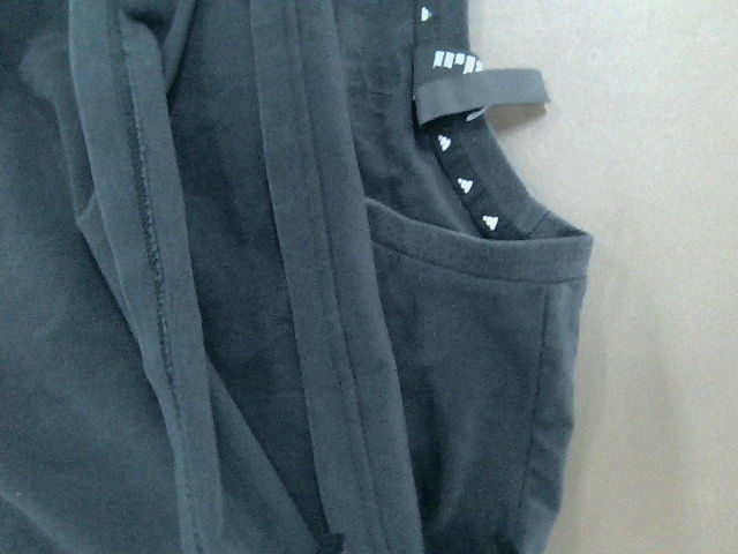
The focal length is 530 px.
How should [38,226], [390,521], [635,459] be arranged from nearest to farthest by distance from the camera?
[390,521] → [635,459] → [38,226]

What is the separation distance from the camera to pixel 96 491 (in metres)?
0.18

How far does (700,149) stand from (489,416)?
0.13 metres

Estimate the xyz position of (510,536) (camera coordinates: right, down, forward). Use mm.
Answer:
(47, 88, 179)

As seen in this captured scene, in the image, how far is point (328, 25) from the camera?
0.659 ft

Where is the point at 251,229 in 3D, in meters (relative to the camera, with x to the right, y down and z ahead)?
(-0.045, -0.018, 0.203)

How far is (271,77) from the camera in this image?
0.652 ft

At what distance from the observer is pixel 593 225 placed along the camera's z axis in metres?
0.20

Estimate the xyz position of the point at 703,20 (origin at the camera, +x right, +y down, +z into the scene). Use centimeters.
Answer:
(13.3, -10.2, 21.2)

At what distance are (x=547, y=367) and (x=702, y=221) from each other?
8.3 cm

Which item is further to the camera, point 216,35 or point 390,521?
point 216,35

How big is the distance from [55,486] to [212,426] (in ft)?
0.21

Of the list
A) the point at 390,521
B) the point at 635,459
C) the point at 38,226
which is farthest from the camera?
the point at 38,226

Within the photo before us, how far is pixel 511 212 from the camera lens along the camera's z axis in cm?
19.7

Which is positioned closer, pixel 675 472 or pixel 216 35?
pixel 675 472

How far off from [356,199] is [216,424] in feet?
0.29

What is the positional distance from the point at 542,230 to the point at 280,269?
0.314 feet

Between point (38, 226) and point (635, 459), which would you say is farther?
point (38, 226)

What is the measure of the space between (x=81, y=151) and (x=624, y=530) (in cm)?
24.8

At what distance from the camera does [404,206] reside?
0.20m

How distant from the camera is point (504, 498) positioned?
0.596 feet

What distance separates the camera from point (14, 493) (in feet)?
0.60

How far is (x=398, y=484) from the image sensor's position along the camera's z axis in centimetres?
16.8
